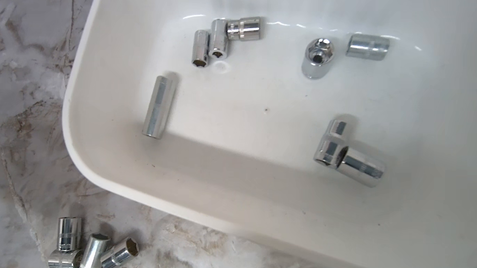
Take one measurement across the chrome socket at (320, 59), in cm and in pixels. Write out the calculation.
Actual span ≈ 1.9 cm
Edges: (304, 55), (331, 62)
Apparent span = sqrt((331 - 304)^2 + (62 - 55)^2) = 28 px
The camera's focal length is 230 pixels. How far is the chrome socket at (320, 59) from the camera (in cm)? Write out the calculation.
Distance from the camera = focal length * actual span / apparent span = 230 * 1.9 / 28 = 15.6 cm
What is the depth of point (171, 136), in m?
0.202
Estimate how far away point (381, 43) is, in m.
0.165
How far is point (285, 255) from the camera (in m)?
0.174
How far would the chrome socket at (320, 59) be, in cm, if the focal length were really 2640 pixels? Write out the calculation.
Distance from the camera = focal length * actual span / apparent span = 2640 * 1.9 / 28 = 179.1 cm
